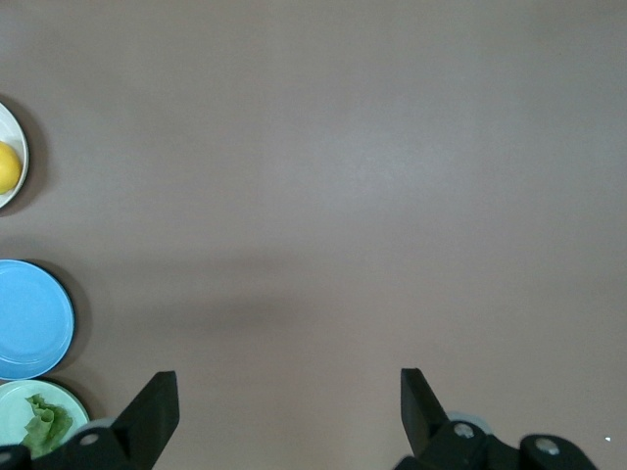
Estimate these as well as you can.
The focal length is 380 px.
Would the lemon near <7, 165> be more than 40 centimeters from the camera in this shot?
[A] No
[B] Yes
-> B
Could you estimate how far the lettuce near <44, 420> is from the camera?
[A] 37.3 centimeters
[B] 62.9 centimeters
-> B
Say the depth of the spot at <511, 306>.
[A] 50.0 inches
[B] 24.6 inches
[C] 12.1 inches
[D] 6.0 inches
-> B
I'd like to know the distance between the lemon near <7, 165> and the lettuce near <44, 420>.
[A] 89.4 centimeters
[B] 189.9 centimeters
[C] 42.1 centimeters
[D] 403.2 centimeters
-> C
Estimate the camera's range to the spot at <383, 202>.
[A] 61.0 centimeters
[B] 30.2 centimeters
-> A
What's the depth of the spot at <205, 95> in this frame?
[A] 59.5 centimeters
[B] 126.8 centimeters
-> A
